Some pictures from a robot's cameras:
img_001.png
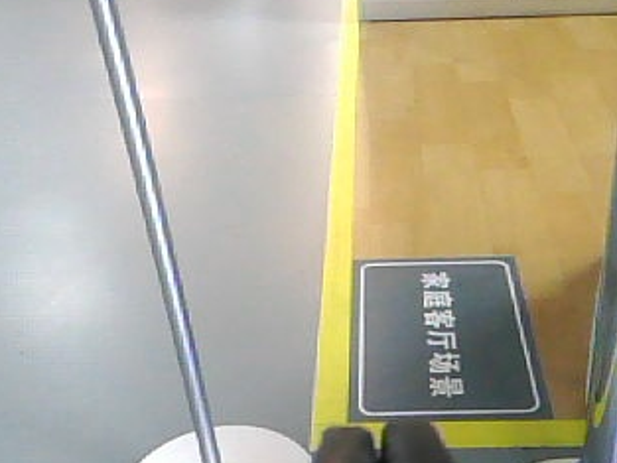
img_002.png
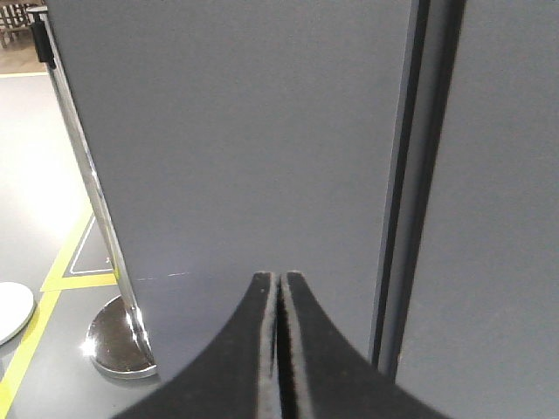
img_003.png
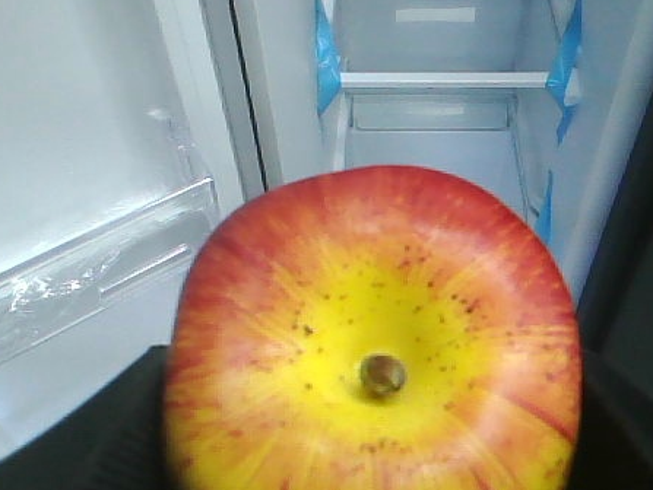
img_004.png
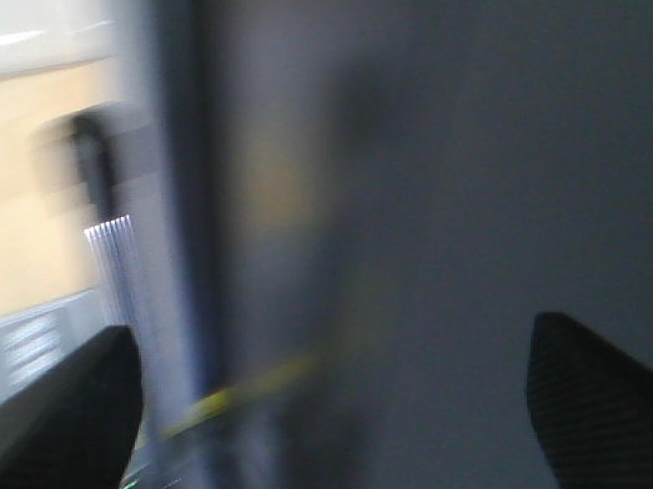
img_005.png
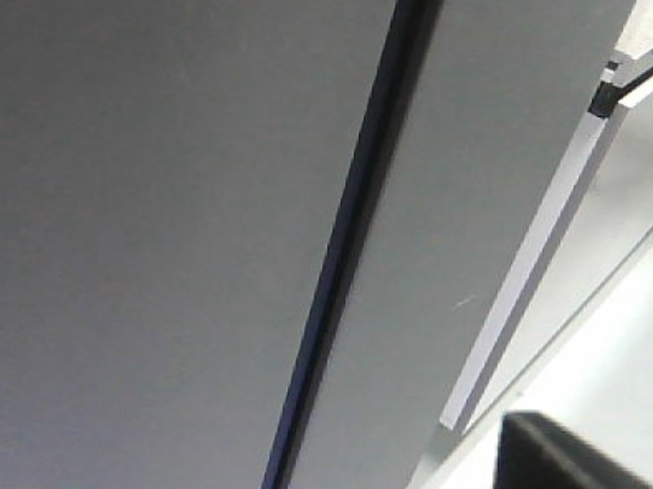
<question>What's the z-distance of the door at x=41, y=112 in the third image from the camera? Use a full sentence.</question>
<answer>In camera coordinates, the door at x=41, y=112 in the third image has a depth of 0.50 metres.</answer>
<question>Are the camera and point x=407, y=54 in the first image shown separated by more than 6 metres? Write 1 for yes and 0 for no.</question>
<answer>0</answer>
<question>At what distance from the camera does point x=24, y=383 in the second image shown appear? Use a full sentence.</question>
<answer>The camera depth at point x=24, y=383 in the second image shown is 1.13 metres.</answer>
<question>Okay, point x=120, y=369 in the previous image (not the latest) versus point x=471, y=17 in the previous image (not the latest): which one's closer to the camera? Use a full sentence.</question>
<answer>Between point x=471, y=17 in the previous image (not the latest) and point x=120, y=369 in the previous image (not the latest), the nearer to the camera turns out to be point x=120, y=369 in the previous image (not the latest).</answer>
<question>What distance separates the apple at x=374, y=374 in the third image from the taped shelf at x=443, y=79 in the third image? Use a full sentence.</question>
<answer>The taped shelf at x=443, y=79 in the third image lies at a distance from the apple at x=374, y=374 in the third image of about 0.72 metres.</answer>
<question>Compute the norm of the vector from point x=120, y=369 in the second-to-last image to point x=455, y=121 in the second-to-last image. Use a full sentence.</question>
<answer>In the real scene, point x=120, y=369 in the second-to-last image and point x=455, y=121 in the second-to-last image are separated by 0.12 metres, point to point.</answer>
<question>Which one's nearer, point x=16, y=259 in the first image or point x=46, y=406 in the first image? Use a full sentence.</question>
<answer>Measured from the camera, the closer of point x=16, y=259 in the first image and point x=46, y=406 in the first image is point x=46, y=406 in the first image.</answer>
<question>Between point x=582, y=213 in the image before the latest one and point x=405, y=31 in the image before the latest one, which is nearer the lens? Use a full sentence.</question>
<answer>Comparing how far point x=405, y=31 in the image before the latest one and point x=582, y=213 in the image before the latest one are from the camera, the nearer is point x=582, y=213 in the image before the latest one.</answer>
